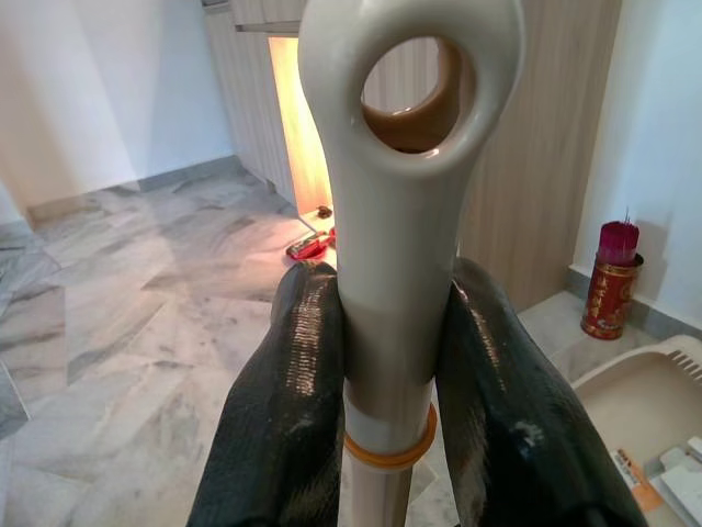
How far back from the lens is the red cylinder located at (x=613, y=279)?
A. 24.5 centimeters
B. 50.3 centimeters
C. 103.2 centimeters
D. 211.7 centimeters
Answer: C.
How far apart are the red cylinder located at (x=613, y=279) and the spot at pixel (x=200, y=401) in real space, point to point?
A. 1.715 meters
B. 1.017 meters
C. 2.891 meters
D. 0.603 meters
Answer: B.
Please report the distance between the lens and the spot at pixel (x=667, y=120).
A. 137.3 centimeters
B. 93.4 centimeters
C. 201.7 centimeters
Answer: B.
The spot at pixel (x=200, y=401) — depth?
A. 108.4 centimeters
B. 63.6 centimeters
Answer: A.
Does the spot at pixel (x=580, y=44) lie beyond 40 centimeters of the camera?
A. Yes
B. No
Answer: A.
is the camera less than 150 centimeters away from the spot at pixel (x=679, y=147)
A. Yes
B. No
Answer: A.
